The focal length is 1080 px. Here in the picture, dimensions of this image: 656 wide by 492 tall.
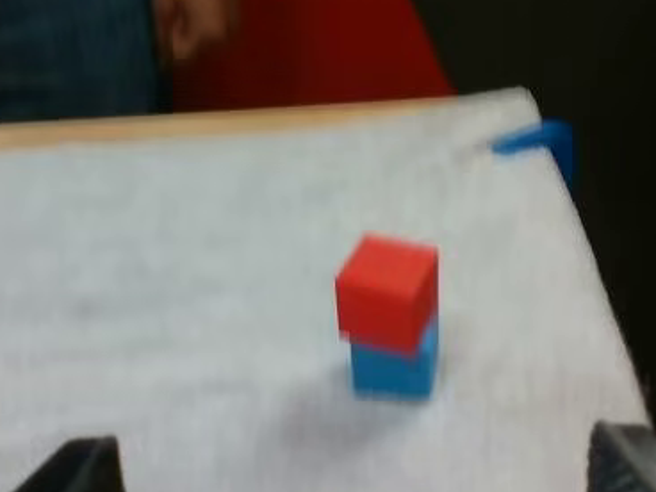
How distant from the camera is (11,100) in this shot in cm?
87.5

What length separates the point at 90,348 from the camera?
1.953 feet

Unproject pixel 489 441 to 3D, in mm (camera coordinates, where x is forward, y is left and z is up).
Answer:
(524, -78, -94)

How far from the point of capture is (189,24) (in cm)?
89.7

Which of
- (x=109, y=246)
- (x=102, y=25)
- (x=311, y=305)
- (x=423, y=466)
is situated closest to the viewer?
(x=423, y=466)

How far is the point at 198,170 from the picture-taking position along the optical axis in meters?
0.745

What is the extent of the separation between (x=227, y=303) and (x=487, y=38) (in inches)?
22.84

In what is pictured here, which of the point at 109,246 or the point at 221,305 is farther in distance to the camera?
the point at 109,246

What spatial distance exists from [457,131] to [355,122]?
0.074 metres

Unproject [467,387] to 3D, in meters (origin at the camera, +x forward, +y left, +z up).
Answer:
(0.556, -0.072, -0.073)

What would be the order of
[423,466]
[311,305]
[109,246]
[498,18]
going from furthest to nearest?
1. [498,18]
2. [109,246]
3. [311,305]
4. [423,466]

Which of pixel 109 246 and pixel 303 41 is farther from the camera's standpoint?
pixel 303 41

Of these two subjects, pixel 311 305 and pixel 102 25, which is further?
pixel 102 25

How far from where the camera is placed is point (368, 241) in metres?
0.533

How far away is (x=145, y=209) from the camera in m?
0.706

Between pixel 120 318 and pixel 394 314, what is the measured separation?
0.184m

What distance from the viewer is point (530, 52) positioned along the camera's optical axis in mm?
1112

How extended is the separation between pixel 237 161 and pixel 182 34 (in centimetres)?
20.0

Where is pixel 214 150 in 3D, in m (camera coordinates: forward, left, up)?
(0.764, 0.080, 0.067)

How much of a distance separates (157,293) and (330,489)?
0.608ft

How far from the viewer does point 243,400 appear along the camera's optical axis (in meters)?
0.556

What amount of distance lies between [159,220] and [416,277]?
0.240 meters

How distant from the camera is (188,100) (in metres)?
1.130
